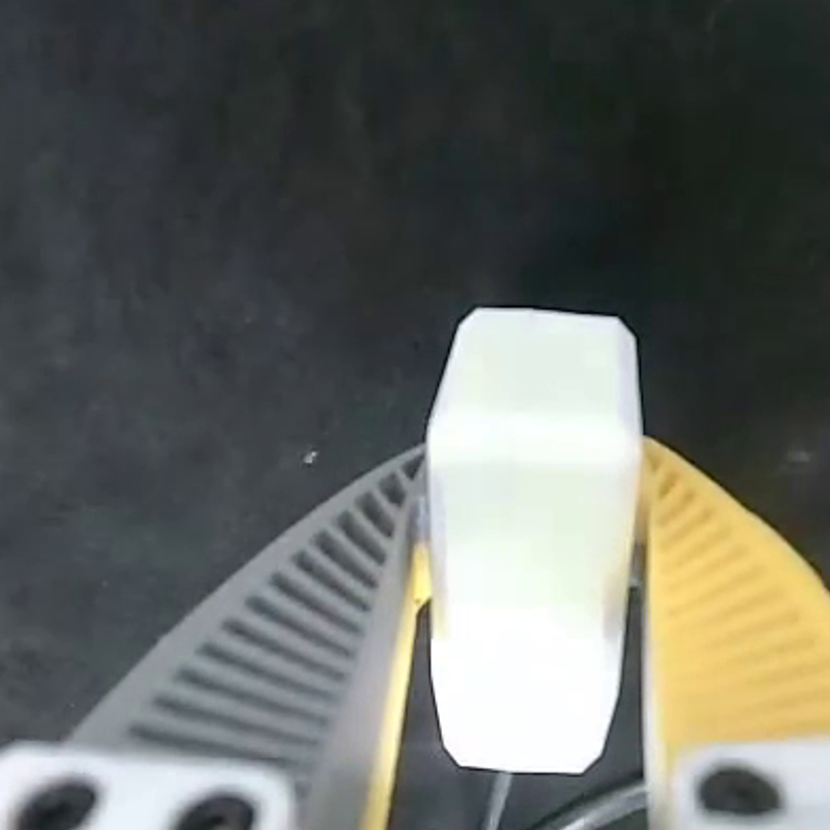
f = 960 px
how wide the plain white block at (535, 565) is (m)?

0.023

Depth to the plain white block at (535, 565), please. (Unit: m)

0.106

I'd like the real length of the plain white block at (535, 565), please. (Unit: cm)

5.8

